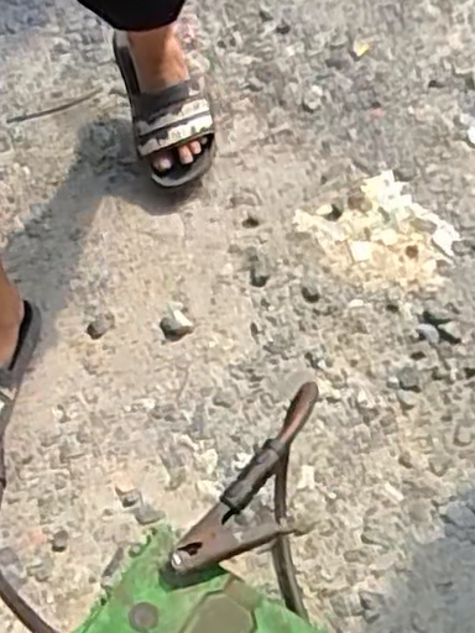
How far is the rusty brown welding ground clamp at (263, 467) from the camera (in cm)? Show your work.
Edges: (317, 386), (172, 570)
Actual span ≈ 20.0 cm
Span in the image = √((317 − 172)² + (570 − 386)²) = 234 px
Focal length ≈ 820 px
Depth = focal length × actual span ÷ span in the image = 820 × 20.0 ÷ 234 = 70.1 cm
